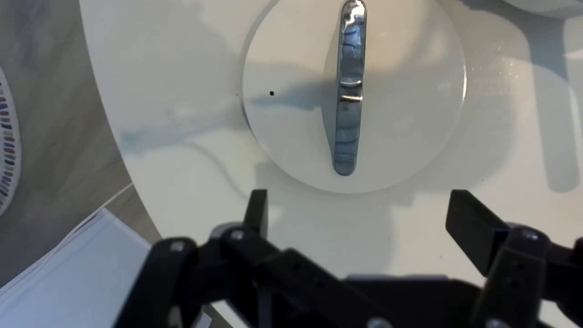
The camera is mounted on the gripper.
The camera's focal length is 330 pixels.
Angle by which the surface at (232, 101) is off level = 0°
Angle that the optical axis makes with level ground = 65°
